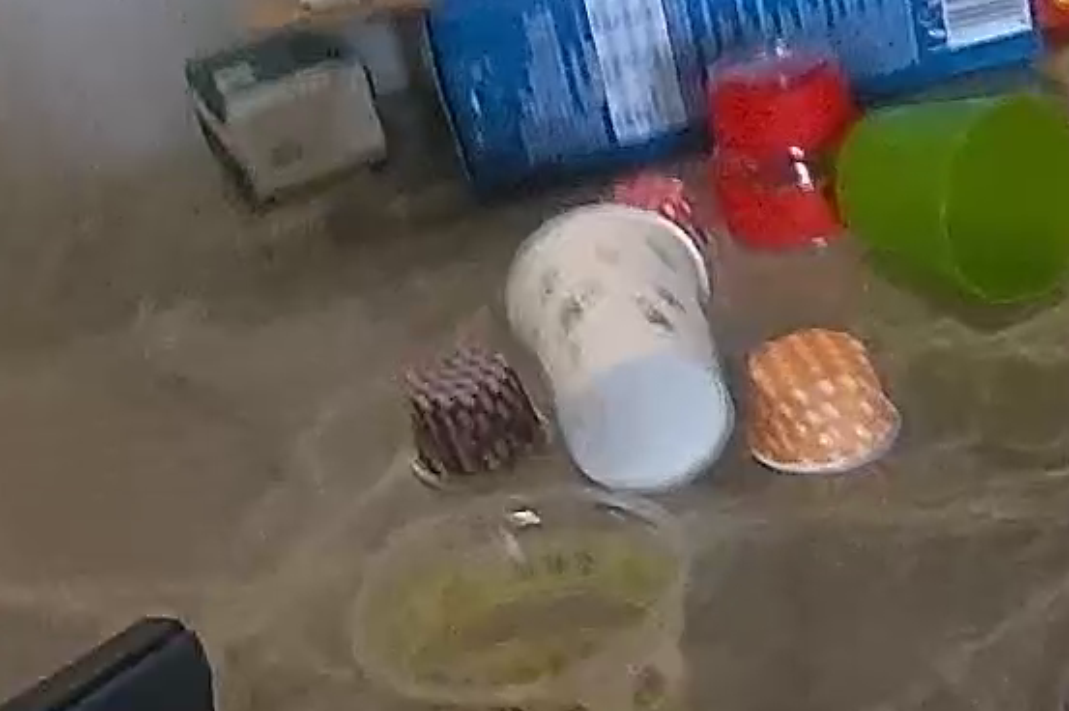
How wide does the hand have to open to take the white paper cup @ (607,292)?
A. 0.055 meters
B. 0.108 meters
C. 0.014 meters
D. 0.028 meters
=> A.
I'm wondering how far the green plastic cup @ (973,198) is from the white paper cup @ (607,292).
A. 0.572 meters
B. 1.163 meters
C. 0.138 meters
D. 0.281 meters
=> C.
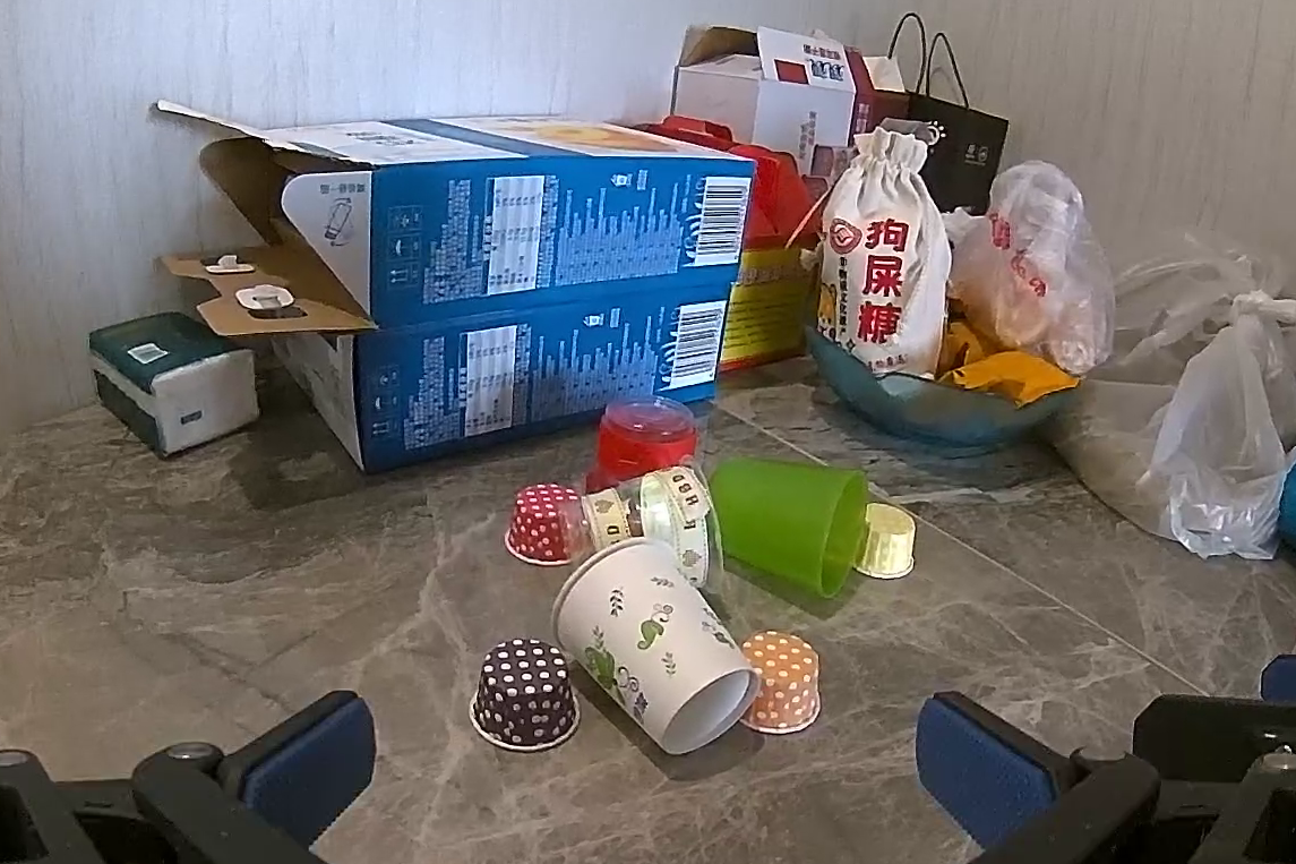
I'm wondering how far the green plastic cup @ (791,523) is from the white paper cup @ (628,621).
A. 0.088 meters
B. 0.057 meters
C. 0.135 meters
D. 0.038 meters
=> C.
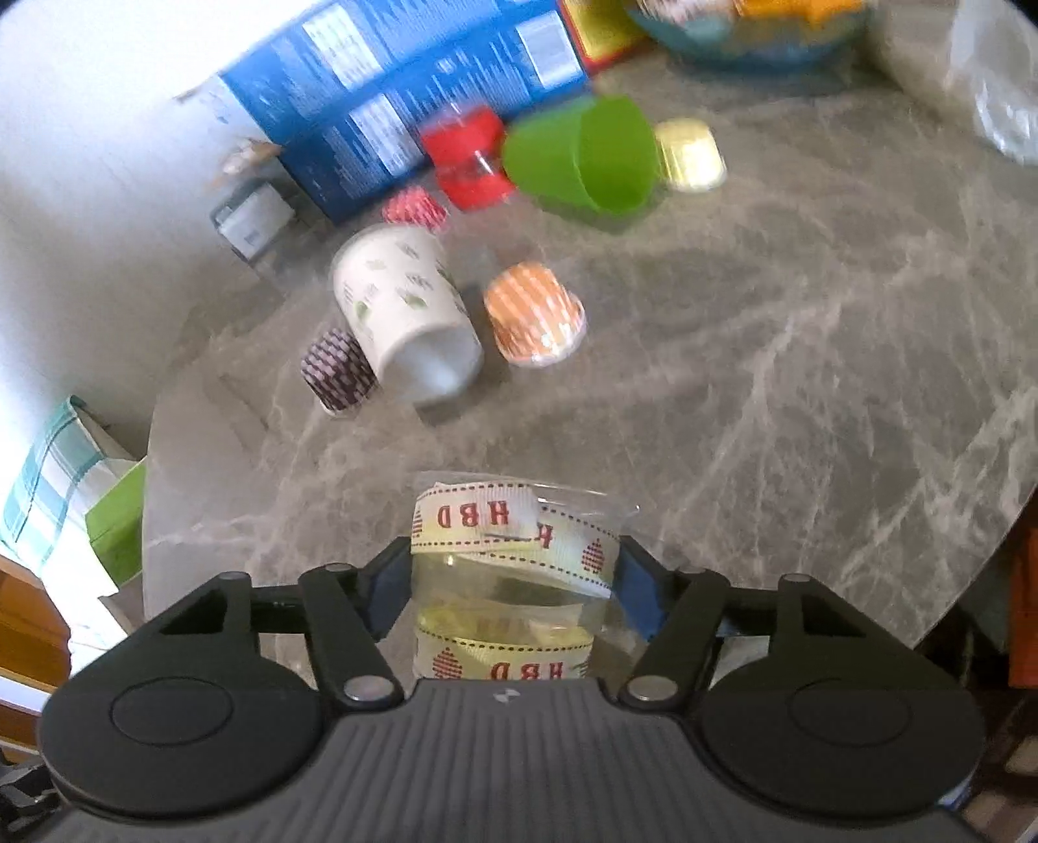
I'm wondering how far the green plastic cup @ (585,153) is from the white paper cup @ (401,305).
A. 0.086 meters
B. 0.137 meters
=> B.
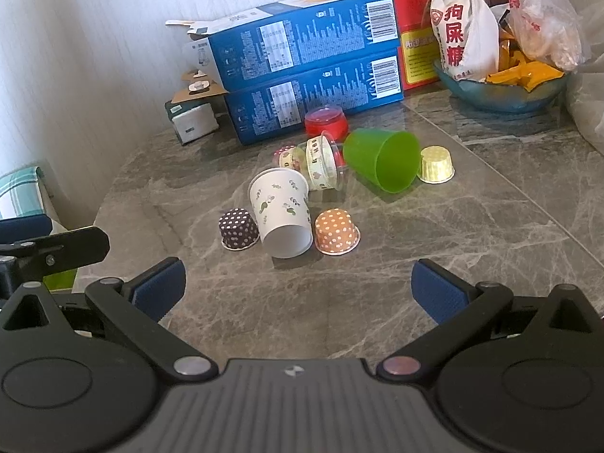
I'm wondering how far the white paper cup @ (278,193) is from the green plastic cup @ (384,157).
A. 0.223 meters
B. 0.647 meters
C. 0.131 meters
D. 0.380 meters
=> C.
